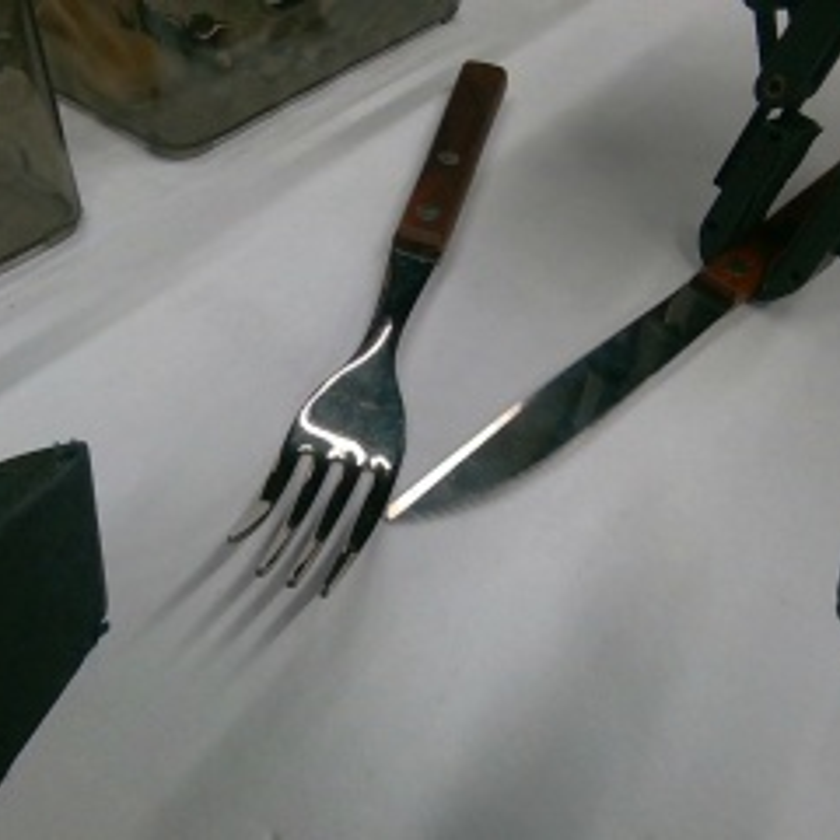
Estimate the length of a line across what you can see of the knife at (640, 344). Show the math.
Real size ≈ 1.5 cm
Edge pixels: (626, 325), (659, 370)
Size in pixels = √((659 - 626)² + (370 - 325)²) = 56 px
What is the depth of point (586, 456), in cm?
16.8
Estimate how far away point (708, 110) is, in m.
0.273
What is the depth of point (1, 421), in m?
0.156
